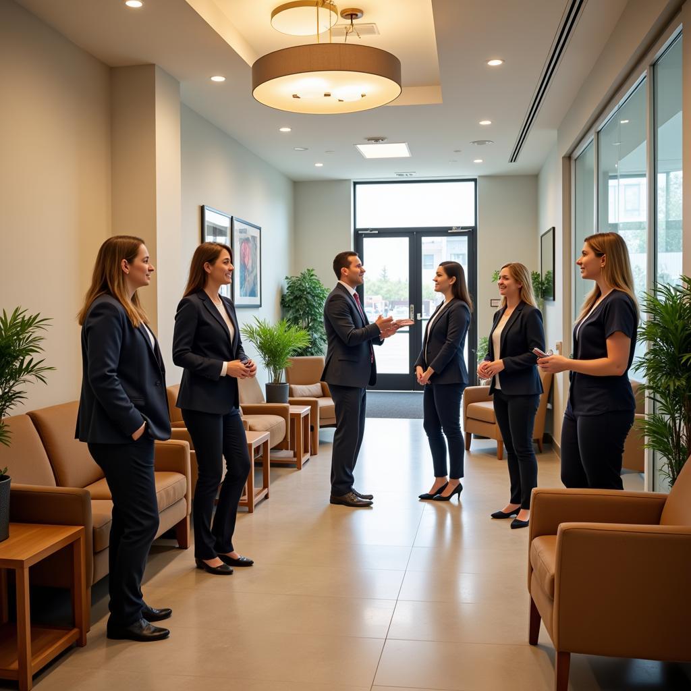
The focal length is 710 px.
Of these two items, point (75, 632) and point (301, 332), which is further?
point (301, 332)

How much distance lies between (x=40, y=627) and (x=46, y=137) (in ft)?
9.56

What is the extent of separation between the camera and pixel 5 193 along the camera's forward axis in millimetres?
4020

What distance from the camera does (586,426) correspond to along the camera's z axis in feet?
10.2

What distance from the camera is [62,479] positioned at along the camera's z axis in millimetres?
3729

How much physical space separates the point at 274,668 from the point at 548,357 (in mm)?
1816

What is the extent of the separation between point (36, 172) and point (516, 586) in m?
3.60

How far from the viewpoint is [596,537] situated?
2316 mm

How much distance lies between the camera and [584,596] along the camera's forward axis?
2.34 metres

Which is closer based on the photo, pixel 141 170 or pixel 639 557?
pixel 639 557

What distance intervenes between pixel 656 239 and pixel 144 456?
2.95m

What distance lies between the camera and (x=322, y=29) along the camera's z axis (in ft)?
17.0

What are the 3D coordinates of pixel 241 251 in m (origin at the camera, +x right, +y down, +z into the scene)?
(-1.16, -1.05, 7.98)

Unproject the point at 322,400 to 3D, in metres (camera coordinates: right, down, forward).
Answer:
(-0.24, 0.57, 7.35)

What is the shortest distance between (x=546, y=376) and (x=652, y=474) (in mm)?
3217

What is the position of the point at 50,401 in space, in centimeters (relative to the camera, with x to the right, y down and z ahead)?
(-184, 35, 446)

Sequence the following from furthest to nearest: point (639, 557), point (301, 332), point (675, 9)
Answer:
1. point (301, 332)
2. point (675, 9)
3. point (639, 557)

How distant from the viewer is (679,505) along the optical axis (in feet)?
8.42

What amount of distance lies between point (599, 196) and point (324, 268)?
5810mm

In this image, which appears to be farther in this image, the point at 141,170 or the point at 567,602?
the point at 141,170

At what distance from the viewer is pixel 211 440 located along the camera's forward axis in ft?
11.6

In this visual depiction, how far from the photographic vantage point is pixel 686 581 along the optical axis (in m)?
2.25

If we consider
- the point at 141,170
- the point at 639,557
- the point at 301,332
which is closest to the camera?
the point at 639,557
